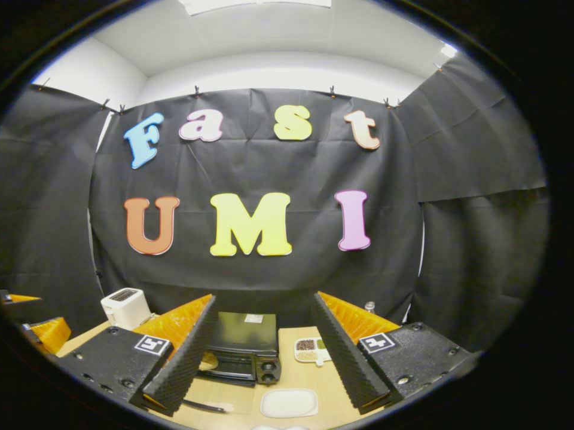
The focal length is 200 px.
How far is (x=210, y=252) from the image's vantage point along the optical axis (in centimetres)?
77.3

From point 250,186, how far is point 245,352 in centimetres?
73.9

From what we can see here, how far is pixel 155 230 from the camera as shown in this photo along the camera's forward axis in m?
0.733

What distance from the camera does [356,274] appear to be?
83.8 cm

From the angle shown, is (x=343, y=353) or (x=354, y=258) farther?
(x=354, y=258)

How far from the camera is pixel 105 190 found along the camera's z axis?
0.682 metres

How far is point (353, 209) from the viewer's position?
87.1 cm

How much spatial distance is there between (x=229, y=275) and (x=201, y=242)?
0.684ft

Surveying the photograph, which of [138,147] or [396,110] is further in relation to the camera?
[396,110]

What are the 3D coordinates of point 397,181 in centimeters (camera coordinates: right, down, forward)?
(61.2, -20.5, 90.7)

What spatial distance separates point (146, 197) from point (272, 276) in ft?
2.440

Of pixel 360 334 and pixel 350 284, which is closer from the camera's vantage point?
pixel 360 334

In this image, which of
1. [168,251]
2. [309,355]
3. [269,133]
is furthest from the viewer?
[269,133]

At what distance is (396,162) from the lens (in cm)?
92.0

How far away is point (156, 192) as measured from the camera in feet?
2.473

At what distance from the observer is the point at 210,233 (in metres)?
0.778

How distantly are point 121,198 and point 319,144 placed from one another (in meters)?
1.088

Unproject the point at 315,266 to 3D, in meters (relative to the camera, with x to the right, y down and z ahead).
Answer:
(0.134, 0.259, 0.819)

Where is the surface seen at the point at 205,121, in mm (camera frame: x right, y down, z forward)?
(-405, -564, 822)

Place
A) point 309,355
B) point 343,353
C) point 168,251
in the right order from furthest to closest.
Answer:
point 168,251
point 309,355
point 343,353

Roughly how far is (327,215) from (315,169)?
0.848ft

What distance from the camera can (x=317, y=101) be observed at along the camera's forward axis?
946 millimetres

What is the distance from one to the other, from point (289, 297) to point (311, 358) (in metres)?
0.354
